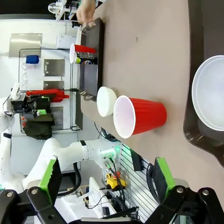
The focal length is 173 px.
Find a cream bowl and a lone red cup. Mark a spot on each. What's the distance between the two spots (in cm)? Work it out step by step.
Cream bowl: at (107, 101), depth ≈ 61.0 cm
Lone red cup: at (138, 116), depth ≈ 35.3 cm
Offset in the image plane ≈ 7.6 cm
Depth offset = 61.0 − 35.3 = 25.7 cm
Straight-line distance = √(offset in the image plane² + depth offset²) = √(7.6² + 25.7²) = 26.8 cm
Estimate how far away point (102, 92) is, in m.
0.654
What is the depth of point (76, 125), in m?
4.453
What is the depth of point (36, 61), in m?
3.386
